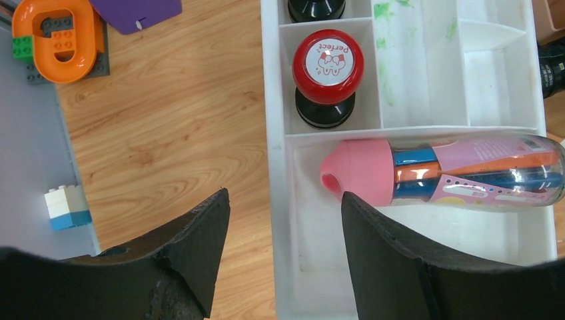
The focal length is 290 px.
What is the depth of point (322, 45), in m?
0.138
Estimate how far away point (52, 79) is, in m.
0.416
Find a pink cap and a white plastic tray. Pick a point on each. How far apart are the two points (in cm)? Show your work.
Pink cap: at (358, 167), depth ≈ 16.5 cm
White plastic tray: at (450, 83), depth ≈ 18.0 cm
Difference in the image plane ≈ 8.2 cm
Depth difference = 18.0 - 16.5 = 1.5 cm
Straight-line distance = √(difference in the image plane² + depth difference²) = √(8.2² + 1.5²) = 8.3 cm
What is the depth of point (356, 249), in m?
0.116
